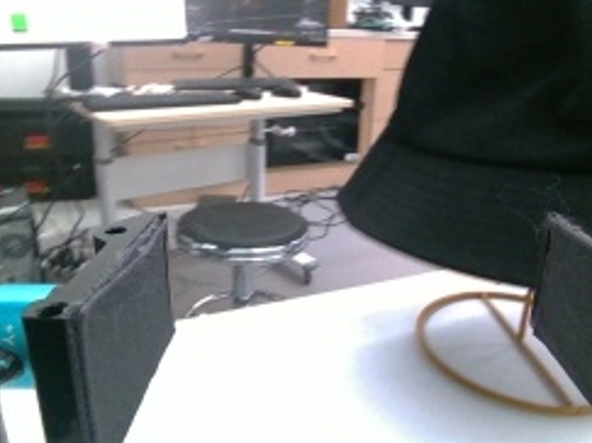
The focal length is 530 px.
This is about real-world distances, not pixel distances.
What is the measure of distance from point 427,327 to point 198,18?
61.57 inches

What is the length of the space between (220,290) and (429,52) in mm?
1595

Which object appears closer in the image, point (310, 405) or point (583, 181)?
point (583, 181)

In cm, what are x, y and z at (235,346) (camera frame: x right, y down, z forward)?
(-4.6, 9.5, 40.1)

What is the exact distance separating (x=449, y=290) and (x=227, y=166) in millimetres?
1553

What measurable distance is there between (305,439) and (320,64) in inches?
98.34

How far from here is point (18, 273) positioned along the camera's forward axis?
148.0 cm

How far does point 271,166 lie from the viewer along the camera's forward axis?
271.7 centimetres

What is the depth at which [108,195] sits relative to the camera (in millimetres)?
1684

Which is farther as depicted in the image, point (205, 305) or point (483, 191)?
point (205, 305)

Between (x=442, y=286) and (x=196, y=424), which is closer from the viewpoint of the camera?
(x=196, y=424)

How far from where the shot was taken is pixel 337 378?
14.48 inches

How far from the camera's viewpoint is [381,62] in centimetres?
280.3

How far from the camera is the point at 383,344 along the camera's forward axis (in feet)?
1.340

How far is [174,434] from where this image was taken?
0.311 m

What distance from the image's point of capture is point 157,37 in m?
1.602

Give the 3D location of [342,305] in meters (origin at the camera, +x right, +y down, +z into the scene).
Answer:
(0.041, 0.074, 0.465)
